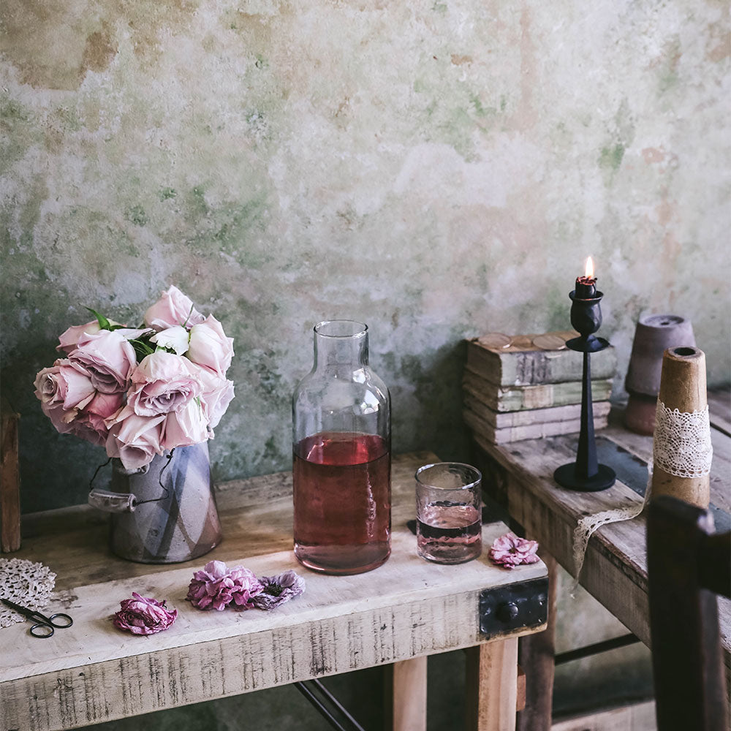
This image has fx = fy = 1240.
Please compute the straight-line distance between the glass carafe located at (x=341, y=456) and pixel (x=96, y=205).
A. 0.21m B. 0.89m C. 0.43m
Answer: C. 0.43m
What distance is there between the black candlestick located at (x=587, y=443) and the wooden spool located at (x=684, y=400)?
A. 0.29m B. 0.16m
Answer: B. 0.16m
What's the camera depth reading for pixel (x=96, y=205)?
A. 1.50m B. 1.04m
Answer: A. 1.50m
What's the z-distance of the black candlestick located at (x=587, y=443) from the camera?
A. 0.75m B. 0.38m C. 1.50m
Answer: C. 1.50m
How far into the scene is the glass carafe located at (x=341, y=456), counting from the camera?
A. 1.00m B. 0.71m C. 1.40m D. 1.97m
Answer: C. 1.40m
